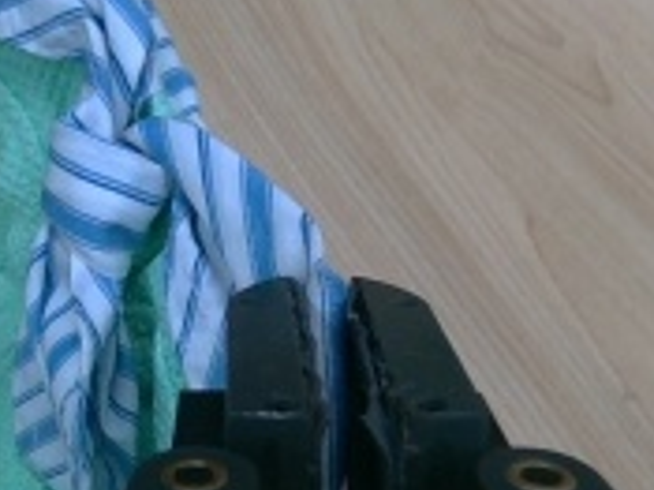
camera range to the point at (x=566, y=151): 25.7 cm.
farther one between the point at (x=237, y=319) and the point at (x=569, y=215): The point at (x=569, y=215).
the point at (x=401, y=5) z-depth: 27.3 cm.
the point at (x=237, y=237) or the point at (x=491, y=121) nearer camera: The point at (x=237, y=237).
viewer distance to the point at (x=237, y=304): 8.9 cm.
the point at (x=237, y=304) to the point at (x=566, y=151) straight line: 19.0 cm.
